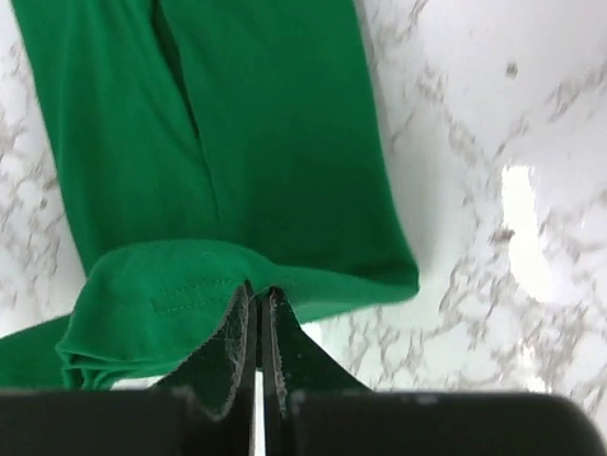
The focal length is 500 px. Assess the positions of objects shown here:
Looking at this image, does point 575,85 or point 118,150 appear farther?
point 118,150

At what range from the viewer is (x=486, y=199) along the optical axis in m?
0.265

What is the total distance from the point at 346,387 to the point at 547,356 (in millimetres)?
236

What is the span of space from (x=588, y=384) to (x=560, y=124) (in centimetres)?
13.7

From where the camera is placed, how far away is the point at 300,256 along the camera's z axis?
11.37 inches

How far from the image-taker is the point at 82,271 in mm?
339

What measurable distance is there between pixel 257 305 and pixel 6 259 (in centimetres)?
31.0

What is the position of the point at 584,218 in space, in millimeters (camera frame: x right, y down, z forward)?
(139, -5, 256)

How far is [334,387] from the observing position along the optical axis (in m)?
0.077

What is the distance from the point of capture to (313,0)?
0.260 metres

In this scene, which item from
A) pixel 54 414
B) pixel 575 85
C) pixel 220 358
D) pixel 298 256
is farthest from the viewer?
pixel 298 256

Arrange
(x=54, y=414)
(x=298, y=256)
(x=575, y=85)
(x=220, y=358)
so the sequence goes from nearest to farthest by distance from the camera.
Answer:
1. (x=54, y=414)
2. (x=220, y=358)
3. (x=575, y=85)
4. (x=298, y=256)

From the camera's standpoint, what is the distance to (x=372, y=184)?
0.273 metres

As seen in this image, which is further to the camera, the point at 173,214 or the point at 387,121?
the point at 173,214

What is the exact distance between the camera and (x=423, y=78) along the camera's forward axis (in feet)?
0.857

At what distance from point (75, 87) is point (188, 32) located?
8.5cm

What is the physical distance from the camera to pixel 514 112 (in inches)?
10.01

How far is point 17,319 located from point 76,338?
0.753ft

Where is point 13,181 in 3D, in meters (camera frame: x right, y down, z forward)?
(-0.207, -0.033, 0.338)

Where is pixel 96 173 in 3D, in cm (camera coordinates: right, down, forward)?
(-13.4, -3.5, 31.1)

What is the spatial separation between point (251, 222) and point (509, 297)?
0.483 ft

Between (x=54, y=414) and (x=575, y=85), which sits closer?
(x=54, y=414)

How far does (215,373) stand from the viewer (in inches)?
3.28
